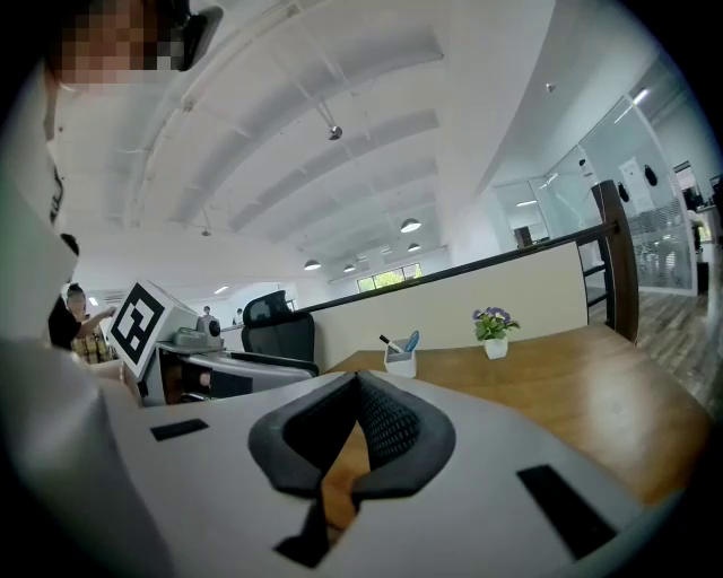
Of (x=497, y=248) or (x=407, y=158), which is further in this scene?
(x=407, y=158)

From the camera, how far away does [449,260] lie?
196.14 inches

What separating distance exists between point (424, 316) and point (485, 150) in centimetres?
237.8

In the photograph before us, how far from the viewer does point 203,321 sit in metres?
0.135

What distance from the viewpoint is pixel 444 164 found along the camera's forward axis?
289.6cm

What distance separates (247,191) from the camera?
110.65 inches

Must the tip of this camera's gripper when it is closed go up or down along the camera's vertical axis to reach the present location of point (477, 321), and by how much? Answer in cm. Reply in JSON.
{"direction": "down", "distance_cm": 5.0}

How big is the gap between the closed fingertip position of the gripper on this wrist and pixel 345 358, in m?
0.823

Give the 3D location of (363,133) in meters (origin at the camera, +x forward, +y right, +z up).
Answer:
(2.362, 0.048, 2.606)

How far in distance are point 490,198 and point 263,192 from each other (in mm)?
4518

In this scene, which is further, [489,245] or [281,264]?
[281,264]

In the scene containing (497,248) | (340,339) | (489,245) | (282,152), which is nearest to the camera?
(340,339)

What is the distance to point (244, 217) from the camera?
3.511 m

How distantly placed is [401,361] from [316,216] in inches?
178.19

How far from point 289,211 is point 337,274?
2.703m

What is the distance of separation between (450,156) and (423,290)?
10.966ft

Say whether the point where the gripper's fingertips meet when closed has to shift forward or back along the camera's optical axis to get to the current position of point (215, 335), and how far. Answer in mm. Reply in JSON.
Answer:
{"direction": "forward", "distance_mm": 36}

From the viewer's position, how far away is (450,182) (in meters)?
3.064

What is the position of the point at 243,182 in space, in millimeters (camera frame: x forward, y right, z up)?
(2524, -2184, 1918)

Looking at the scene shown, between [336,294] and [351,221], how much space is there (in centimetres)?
247.2

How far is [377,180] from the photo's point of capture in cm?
352.6

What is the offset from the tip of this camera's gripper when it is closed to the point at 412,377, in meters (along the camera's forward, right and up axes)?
(0.356, 0.165, -0.226)

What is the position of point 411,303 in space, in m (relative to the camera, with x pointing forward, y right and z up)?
(0.749, 0.232, -0.083)

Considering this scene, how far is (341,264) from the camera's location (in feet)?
19.550

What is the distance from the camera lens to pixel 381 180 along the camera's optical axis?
11.571ft

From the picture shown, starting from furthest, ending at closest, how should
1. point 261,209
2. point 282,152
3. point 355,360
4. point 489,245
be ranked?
point 261,209, point 489,245, point 282,152, point 355,360

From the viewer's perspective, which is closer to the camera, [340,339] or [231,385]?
[231,385]
